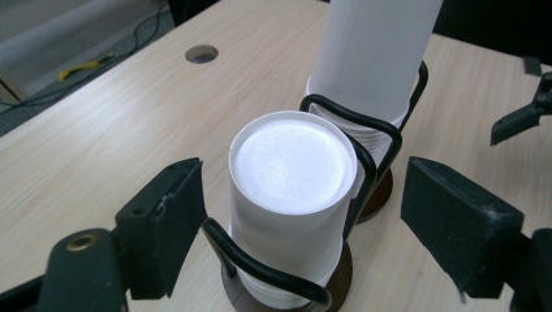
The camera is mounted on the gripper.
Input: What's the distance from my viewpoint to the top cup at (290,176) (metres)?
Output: 0.11 metres.
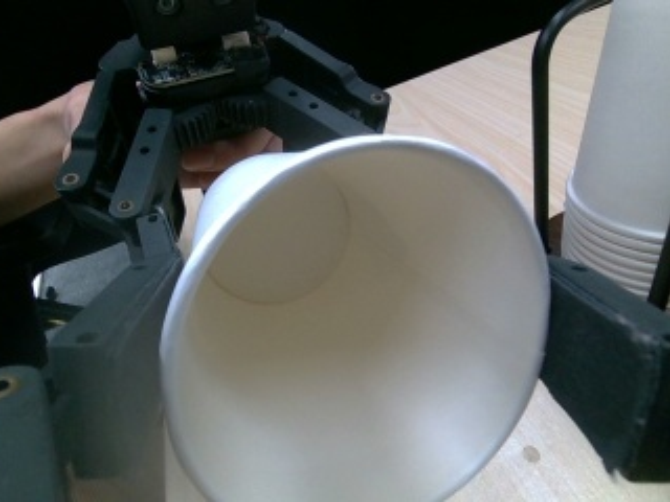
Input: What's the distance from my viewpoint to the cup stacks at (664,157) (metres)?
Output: 0.16 metres.
